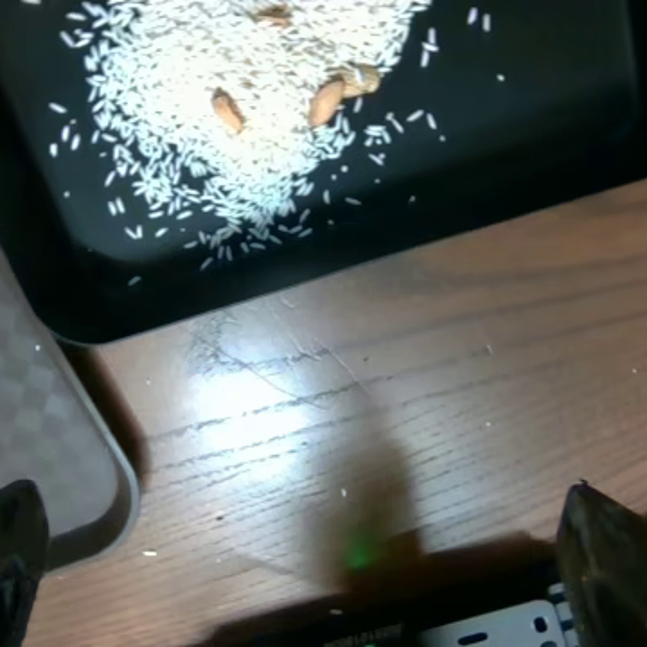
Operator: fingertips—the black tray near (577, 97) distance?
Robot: The gap is 227 millimeters.
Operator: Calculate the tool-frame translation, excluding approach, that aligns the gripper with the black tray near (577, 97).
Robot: Move the gripper 117 millimeters right and 56 millimeters up.
